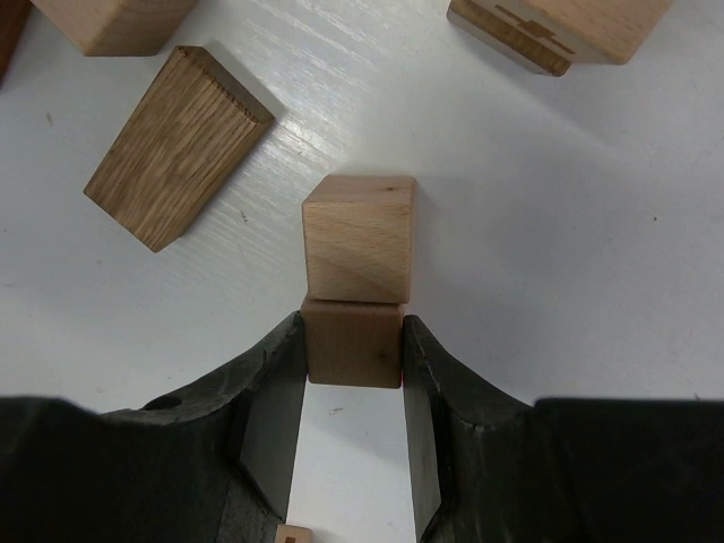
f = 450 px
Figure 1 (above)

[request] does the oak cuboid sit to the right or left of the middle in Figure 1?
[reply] Left.
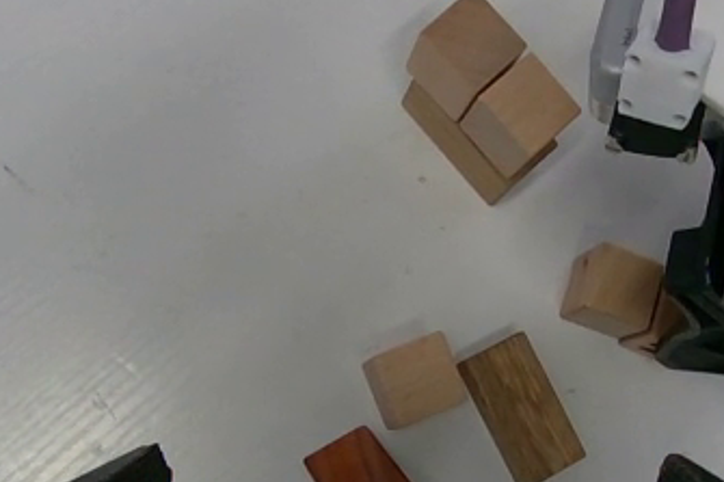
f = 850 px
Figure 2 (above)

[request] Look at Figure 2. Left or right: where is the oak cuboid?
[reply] Right.
